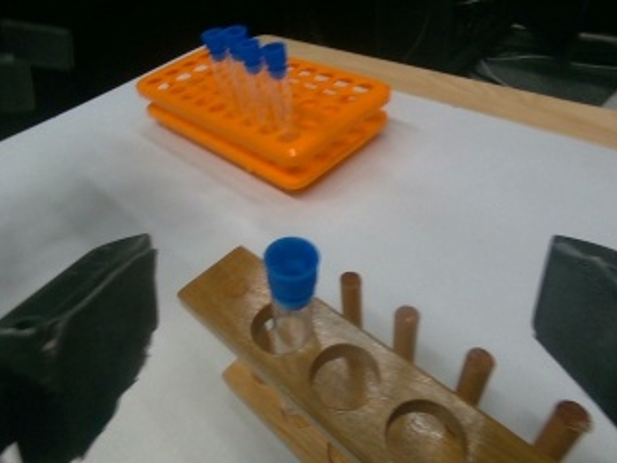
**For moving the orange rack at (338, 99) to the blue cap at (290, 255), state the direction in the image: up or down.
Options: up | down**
down

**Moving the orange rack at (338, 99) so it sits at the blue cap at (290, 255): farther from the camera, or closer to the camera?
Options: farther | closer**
closer

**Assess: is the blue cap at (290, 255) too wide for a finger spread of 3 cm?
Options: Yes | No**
No

